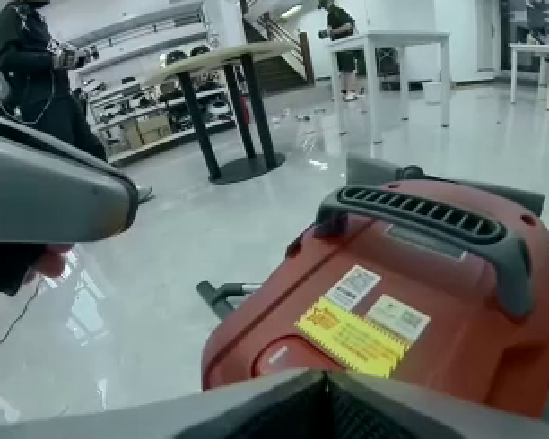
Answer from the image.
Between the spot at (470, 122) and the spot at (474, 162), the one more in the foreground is the spot at (474, 162).
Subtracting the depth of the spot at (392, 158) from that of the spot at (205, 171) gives 0.74 meters.
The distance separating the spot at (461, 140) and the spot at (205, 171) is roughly 1.98 meters.
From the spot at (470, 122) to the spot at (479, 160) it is 1.01 meters.
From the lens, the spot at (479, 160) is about 1.23 meters away.
